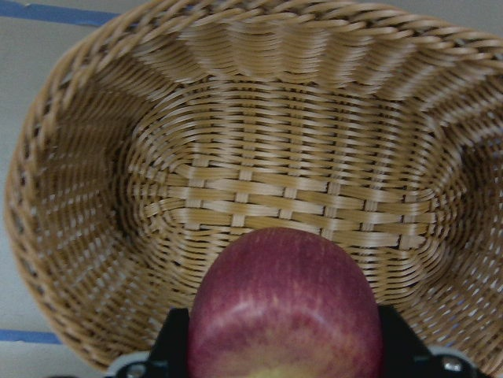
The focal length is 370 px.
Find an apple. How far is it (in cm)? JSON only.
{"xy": [285, 307], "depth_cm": 11.5}
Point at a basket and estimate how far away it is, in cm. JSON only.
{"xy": [200, 124], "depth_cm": 25.3}
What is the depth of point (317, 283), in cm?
12.1
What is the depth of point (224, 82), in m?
0.249
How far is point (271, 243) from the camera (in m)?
0.138
